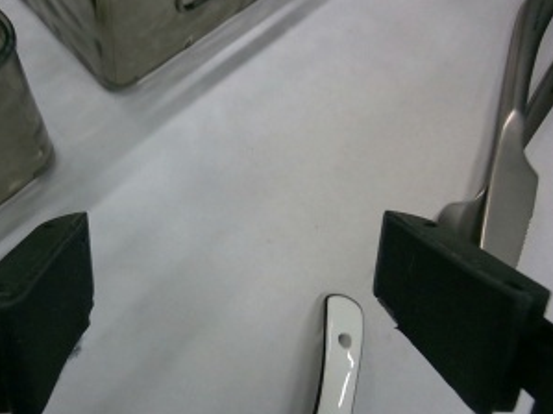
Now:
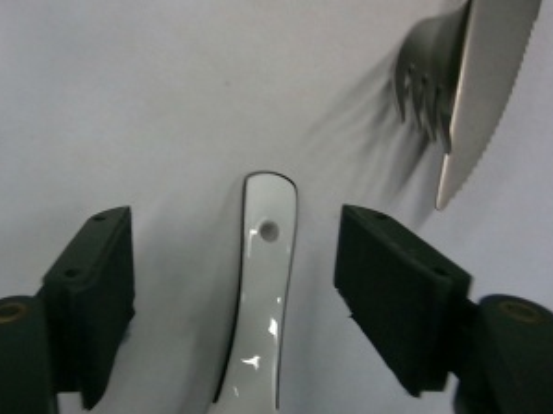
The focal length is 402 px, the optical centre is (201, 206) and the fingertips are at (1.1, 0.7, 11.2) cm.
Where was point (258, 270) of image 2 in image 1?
[335, 370]
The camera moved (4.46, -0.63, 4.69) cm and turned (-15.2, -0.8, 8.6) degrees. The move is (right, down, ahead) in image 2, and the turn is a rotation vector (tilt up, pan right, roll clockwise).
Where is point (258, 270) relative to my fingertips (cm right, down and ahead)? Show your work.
Match in image 1: (335, 370)
Lens distortion: small
With the camera's turn undone = (335, 370) rotated by (15.2, 0.8, -8.6) degrees = (347, 236)
Disparity in x = 347 - 258 = 89 px
Pixels from centre = 347 - 201 = 146 px
Depth = (focal length * move right - pixels from centre * move ahead) / disparity = (402 * 4.46 - 146 * 4.69) / 89 = (1792.92 - 684.74) / 89 = 1108.18 / 89 = 12.5 cm
Right of the camera = (x - centre x) * depth / focal length = (258 - 201) * 12.5 / 402 = 1.8 cm
Down from the camera = (y - centre y) * depth / focal length = (270 - 206) * 12.5 / 402 = 2.0 cm
Offset = (right, down, depth) - fingertips = (1.8, 2.0, 12.5) - (1.1, 0.7, 11.2) = (0.7, 1.3, 1.3) cm
Between the fingers? maybe
